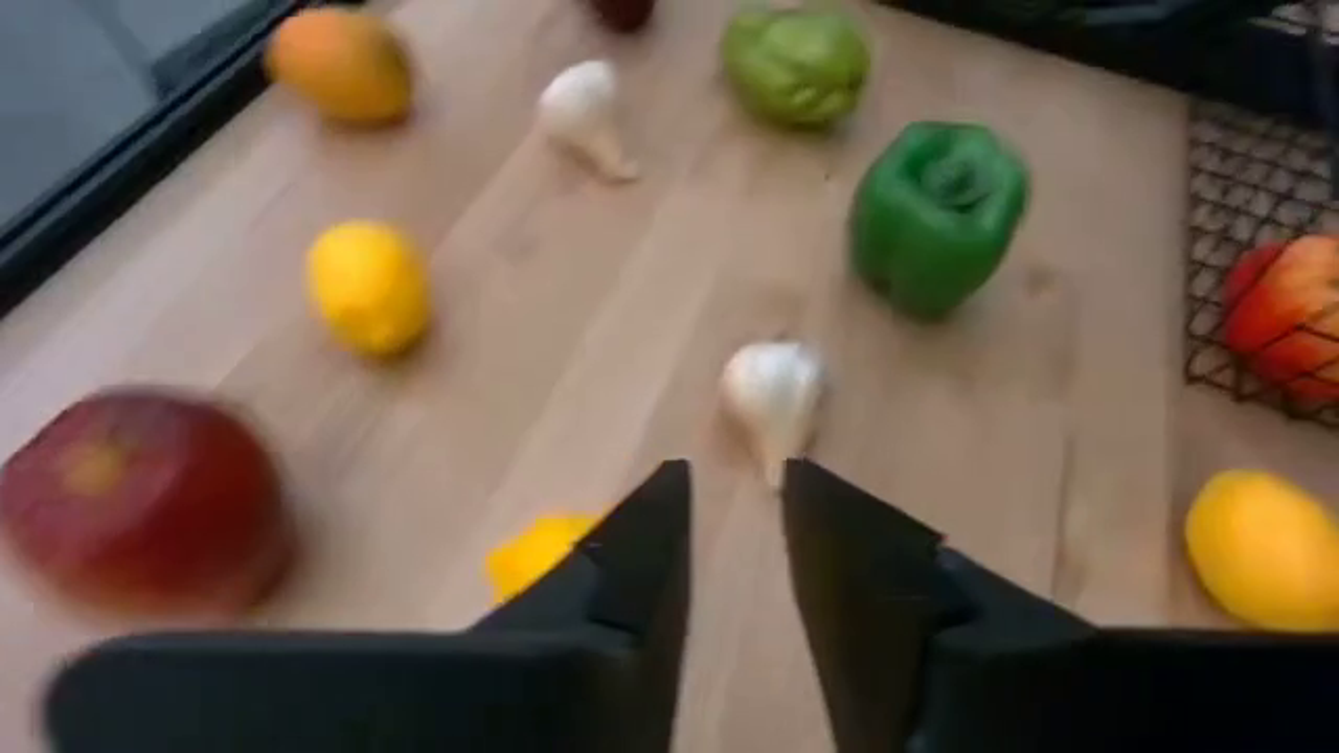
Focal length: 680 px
<question>Before the grasp: does the white garlic bulb at pixel x=773, y=392 fit within a 2.6 centimetres grip aperture? Format: JSON</question>
<answer>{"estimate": false}</answer>
<question>Between the yellow lemon at pixel x=540, y=549 and the white garlic bulb at pixel x=773, y=392, which is at greater depth? Format: JSON</question>
<answer>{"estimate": "white garlic bulb"}</answer>
<question>Now find how far the white garlic bulb at pixel x=773, y=392 is from the yellow lemon at pixel x=540, y=549. (Unit: centimeters) Format: JSON</question>
<answer>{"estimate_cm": 11.4}</answer>
